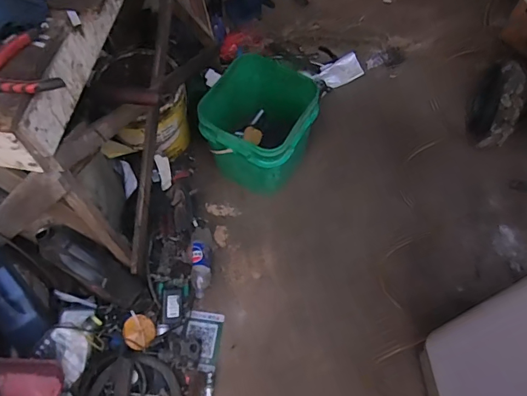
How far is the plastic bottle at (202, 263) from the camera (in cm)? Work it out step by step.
Edges: (200, 227), (200, 298)
Physical span ≈ 22.6 cm
Span in pixels = 298 - 227 = 71 px
Focal length ≈ 430 px
Distance = focal length * physical span / span in pixels = 430 * 22.6 / 71 = 136.9 cm
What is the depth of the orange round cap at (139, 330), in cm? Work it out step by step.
Edges: (139, 314), (139, 351)
Physical span ≈ 10.6 cm
Span in pixels = 351 - 314 = 37 px
Distance = focal length * physical span / span in pixels = 430 * 10.6 / 37 = 123.2 cm
